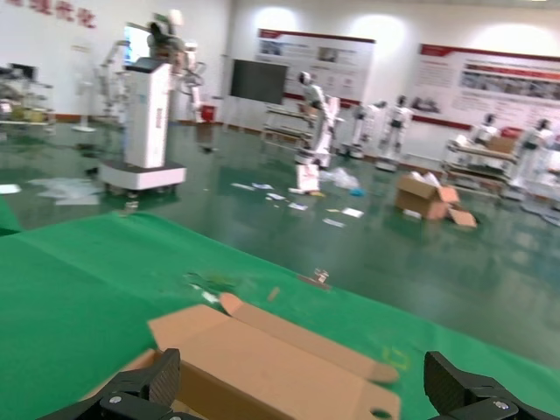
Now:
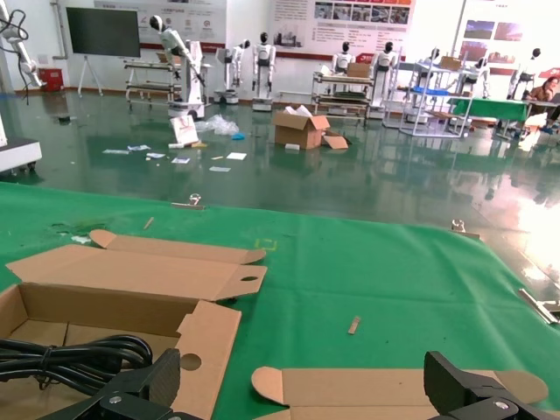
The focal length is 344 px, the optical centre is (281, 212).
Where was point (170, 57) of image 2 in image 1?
[308, 108]
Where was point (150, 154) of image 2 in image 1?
[271, 194]
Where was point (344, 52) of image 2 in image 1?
[486, 123]
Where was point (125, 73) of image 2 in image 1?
[265, 116]
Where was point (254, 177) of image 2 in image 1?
[365, 237]
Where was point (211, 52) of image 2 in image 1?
[345, 107]
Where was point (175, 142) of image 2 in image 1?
[296, 187]
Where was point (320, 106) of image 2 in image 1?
[449, 175]
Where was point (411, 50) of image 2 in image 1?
out of view
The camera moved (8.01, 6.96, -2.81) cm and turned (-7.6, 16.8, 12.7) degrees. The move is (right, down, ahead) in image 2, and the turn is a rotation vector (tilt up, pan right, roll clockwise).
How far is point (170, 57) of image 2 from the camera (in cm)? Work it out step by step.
Match in image 1: (308, 108)
Lens distortion: small
Corrected for the turn = (308, 108) rotated by (7.6, -16.8, -12.7) degrees = (174, 60)
Shift in x = 174 - 170 = 4 px, too small to triangulate
Estimated depth ≈ 495.3 cm
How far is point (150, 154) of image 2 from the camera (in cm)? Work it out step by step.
Match in image 1: (271, 194)
Lens distortion: small
Corrected for the turn = (271, 194) rotated by (7.6, -16.8, -12.7) degrees = (156, 160)
Shift in x = 156 - 150 = 6 px, too small to triangulate
Estimated depth ≈ 358.5 cm
